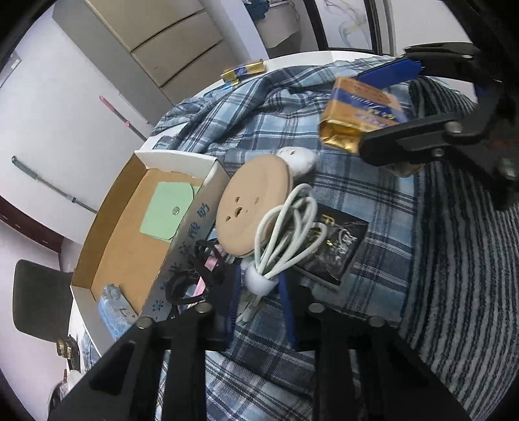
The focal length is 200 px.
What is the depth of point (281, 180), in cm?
12.7
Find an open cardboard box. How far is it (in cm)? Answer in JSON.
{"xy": [130, 245], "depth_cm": 22.2}
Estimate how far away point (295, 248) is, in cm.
11.1
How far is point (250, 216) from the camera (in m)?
0.14
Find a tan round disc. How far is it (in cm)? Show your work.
Pixel: (253, 200)
Edge pixels: (222, 245), (278, 157)
Span in the image = √((278 − 222)² + (245 − 157)²) = 104 px
Actual span ≈ 7.8 cm
Depth = focal length × actual span / span in the image = 200 × 7.8 / 104 = 15.0 cm
